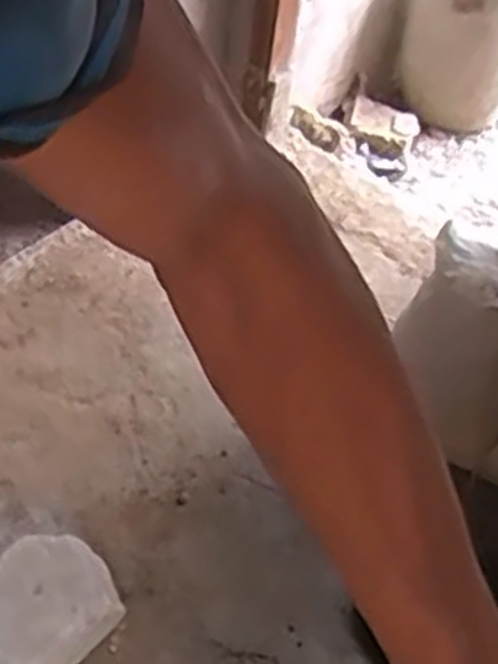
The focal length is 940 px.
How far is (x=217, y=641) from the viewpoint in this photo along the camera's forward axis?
1.513m

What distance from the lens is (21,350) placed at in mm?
2008

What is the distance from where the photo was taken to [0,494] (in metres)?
1.674

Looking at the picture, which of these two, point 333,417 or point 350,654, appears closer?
point 333,417

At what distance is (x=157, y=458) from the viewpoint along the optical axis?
5.905ft

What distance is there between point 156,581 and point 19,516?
0.986 feet

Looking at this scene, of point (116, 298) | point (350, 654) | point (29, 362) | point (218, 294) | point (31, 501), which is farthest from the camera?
point (116, 298)

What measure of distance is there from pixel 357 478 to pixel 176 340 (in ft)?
6.075

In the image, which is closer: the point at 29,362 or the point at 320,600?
the point at 320,600

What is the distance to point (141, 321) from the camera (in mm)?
2272

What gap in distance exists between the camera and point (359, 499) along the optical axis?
361 millimetres

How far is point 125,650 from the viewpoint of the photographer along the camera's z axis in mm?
1451

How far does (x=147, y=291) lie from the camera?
93.15 inches

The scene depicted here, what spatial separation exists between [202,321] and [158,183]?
0.080 m

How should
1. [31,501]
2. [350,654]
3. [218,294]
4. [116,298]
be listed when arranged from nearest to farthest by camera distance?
[218,294] → [350,654] → [31,501] → [116,298]

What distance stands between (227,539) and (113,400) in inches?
16.03

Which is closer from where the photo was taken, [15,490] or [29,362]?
[15,490]

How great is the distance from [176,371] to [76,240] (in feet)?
2.034

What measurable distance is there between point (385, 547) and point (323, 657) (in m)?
1.232

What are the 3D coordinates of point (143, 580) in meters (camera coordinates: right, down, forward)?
(-0.176, 0.414, 1.541)

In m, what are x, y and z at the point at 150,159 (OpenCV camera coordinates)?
(-0.031, -0.054, 0.296)

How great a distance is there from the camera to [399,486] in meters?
0.357

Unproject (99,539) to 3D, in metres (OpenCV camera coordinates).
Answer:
(-0.266, 0.369, 1.642)
